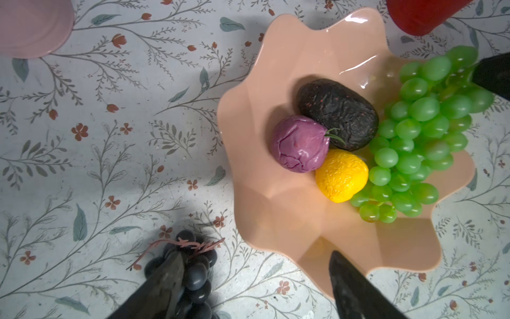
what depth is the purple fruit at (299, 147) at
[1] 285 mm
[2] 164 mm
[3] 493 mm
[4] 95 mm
2
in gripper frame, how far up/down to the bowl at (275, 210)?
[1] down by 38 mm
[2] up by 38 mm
1
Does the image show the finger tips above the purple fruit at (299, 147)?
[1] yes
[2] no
2
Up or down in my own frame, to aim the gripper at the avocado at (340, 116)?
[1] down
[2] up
2
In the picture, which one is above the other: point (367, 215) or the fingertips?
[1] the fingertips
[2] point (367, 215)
2
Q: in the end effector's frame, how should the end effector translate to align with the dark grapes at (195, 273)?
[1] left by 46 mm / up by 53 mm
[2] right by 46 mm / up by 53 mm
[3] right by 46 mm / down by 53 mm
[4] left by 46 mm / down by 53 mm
4
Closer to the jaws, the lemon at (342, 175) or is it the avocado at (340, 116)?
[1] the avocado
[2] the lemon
2
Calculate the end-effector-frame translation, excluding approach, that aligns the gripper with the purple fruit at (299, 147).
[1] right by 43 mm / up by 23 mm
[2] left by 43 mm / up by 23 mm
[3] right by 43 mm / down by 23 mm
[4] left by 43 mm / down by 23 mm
1
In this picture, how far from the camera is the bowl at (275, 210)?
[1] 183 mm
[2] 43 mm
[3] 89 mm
1
